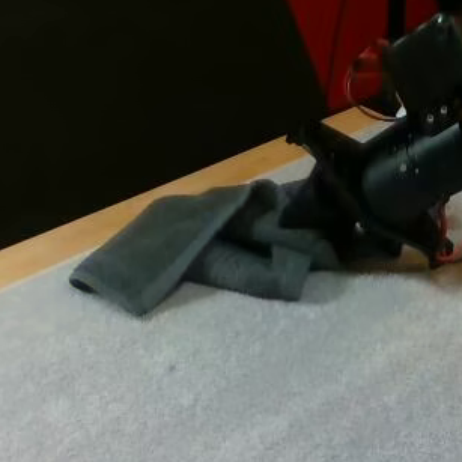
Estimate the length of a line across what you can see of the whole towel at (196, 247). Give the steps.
Physical size ~ 17.7 cm
Edge pixels: (86, 257), (322, 236)
Size in the image = sqrt((322 - 86)**2 + (257 - 236)**2) = 237 px
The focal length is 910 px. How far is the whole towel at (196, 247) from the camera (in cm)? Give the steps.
Depth = focal length * physical size / size in the image = 910 * 17.7 / 237 = 68.0 cm
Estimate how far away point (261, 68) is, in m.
1.32
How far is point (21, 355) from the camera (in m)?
0.61
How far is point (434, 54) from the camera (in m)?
0.56
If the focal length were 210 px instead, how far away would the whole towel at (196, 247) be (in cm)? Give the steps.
Depth = focal length * physical size / size in the image = 210 * 17.7 / 237 = 15.7 cm
